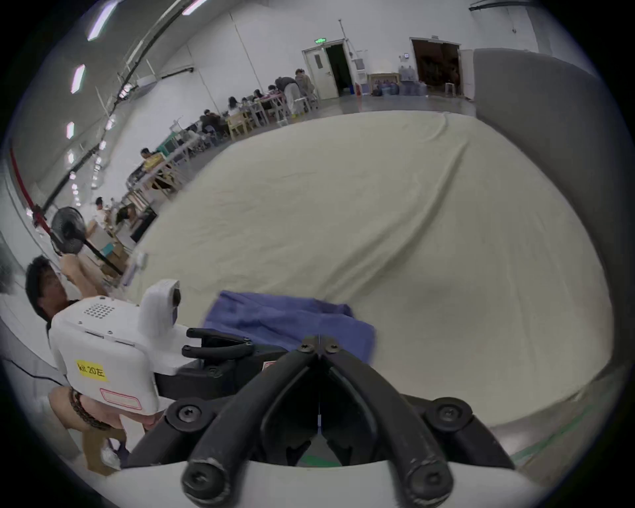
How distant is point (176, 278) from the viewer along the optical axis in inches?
17.80

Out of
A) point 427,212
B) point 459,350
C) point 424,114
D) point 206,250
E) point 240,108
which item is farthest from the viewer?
point 240,108

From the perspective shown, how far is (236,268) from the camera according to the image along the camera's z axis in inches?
15.79

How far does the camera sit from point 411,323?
0.237 meters

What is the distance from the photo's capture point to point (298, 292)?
319mm

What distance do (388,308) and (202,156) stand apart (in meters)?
6.583

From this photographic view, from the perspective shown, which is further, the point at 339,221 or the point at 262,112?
the point at 262,112

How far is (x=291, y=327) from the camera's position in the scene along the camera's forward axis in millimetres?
260

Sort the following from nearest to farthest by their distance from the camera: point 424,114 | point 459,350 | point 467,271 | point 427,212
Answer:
point 459,350, point 467,271, point 427,212, point 424,114

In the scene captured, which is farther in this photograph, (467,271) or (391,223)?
(391,223)

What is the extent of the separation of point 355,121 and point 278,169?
24.04 inches

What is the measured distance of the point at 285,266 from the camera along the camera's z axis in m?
0.365

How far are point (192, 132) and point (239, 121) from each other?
8.048ft

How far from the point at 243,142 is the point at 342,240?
1.463 meters

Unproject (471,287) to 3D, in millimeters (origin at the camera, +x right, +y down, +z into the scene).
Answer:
(247, 54, 233)

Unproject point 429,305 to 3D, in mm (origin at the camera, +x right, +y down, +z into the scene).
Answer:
(169, 77, 243)

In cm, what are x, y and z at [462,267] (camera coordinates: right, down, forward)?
(24.6, 2.3, 25.7)

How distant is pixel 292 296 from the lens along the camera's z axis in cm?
30.7

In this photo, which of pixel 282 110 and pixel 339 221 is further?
pixel 282 110

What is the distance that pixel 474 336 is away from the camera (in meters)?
0.191

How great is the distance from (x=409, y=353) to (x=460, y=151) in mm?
668

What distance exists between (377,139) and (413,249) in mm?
565

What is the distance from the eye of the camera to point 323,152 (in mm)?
663
